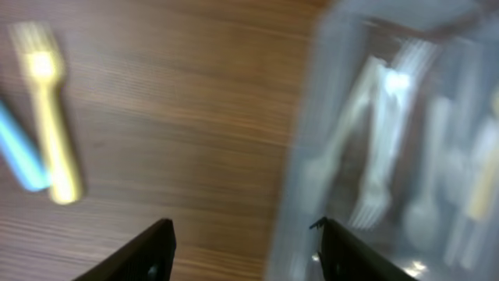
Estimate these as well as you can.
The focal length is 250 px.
**How far ahead, along the approach direction, is the utensil at (x=40, y=59) from the gripper fingers?**
161 mm

**What left-right and up-down translation of the end effector aligns it with the utensil at (x=40, y=59), leaving depth alone?**
186 mm left, 39 mm up

**Lining up with the white fork at (x=413, y=61) — what's the left/right and up/down move for the gripper?**
170 mm right, 32 mm up

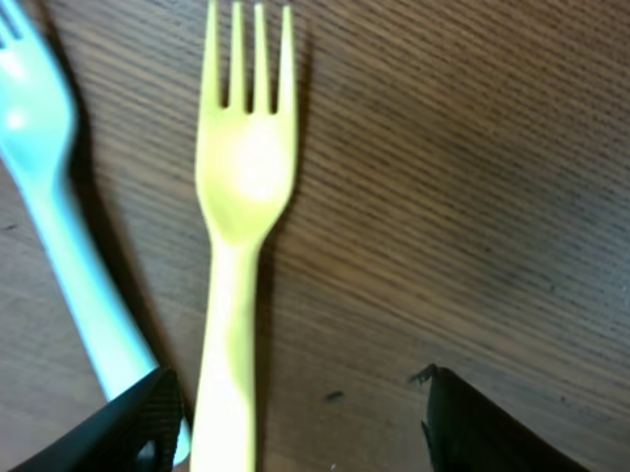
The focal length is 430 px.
**How far ahead, along the approach direction, is the plastic fork at (x=246, y=165) from the gripper fingers?**
36 mm

**What left-right and up-down translation of the end effector aligns it with the plastic fork at (x=246, y=165), leaving depth alone?**
15 mm left, 40 mm up

